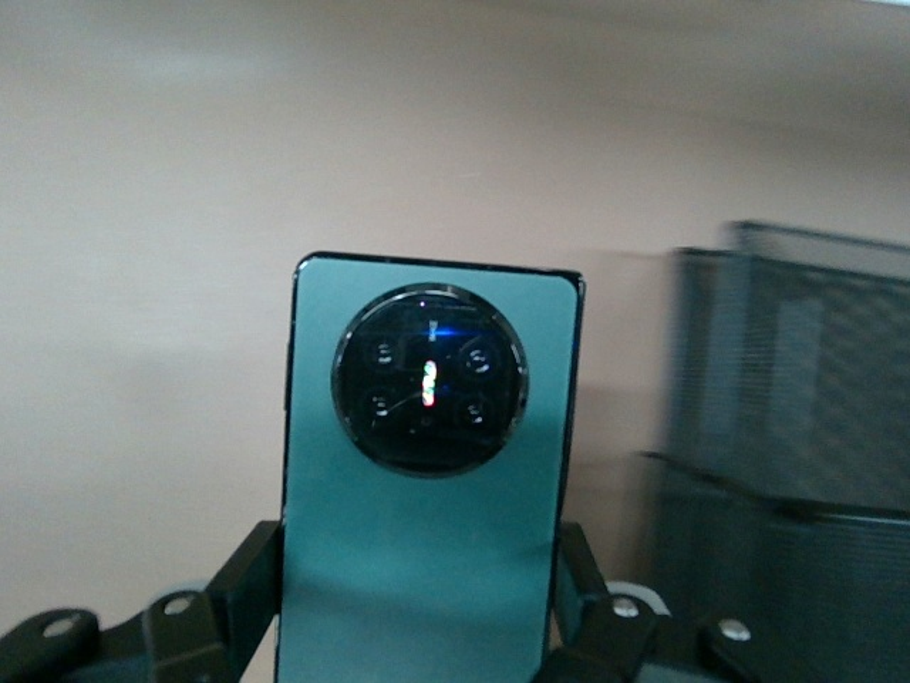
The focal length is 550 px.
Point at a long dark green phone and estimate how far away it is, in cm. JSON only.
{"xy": [428, 470], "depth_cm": 13.4}
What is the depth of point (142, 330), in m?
0.33
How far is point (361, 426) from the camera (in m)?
0.13
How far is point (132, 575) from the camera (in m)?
0.32
